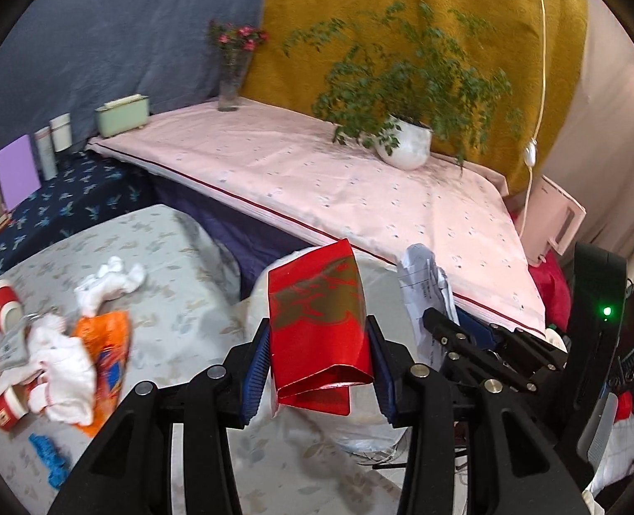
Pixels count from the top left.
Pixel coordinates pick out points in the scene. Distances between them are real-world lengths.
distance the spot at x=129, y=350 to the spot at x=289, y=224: 11.6 inches
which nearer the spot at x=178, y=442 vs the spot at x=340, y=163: the spot at x=178, y=442
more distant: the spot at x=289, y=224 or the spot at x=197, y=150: the spot at x=197, y=150
